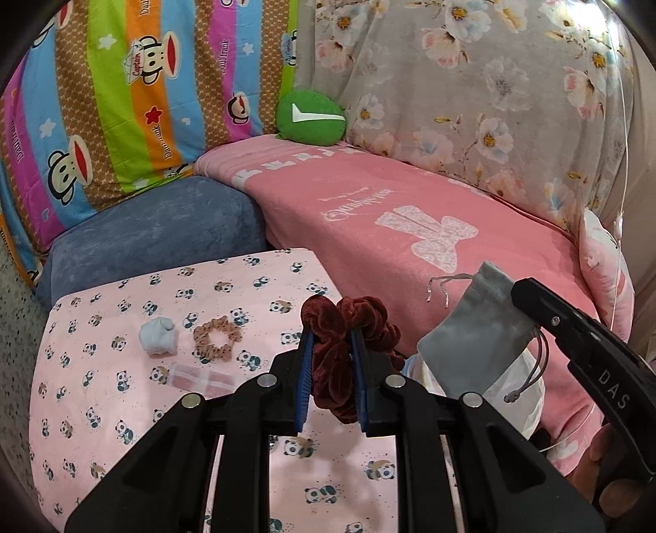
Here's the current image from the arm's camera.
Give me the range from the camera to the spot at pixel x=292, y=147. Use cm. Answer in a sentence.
In camera coordinates, the spot at pixel x=292, y=147 has a depth of 96.8 centimetres.
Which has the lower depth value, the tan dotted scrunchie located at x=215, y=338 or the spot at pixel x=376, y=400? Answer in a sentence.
Comparing the tan dotted scrunchie located at x=215, y=338 and the spot at pixel x=376, y=400, the smaller distance from the camera belongs to the spot at pixel x=376, y=400.
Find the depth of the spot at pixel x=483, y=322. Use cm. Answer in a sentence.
The spot at pixel x=483, y=322 has a depth from the camera of 13.8 centimetres.
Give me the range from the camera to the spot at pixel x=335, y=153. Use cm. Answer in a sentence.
The range from the camera to the spot at pixel x=335, y=153 is 98.3 centimetres.
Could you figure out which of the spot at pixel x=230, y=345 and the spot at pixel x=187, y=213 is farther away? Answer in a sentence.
In this photo, of the spot at pixel x=230, y=345 and the spot at pixel x=187, y=213, the more distant one is the spot at pixel x=187, y=213.
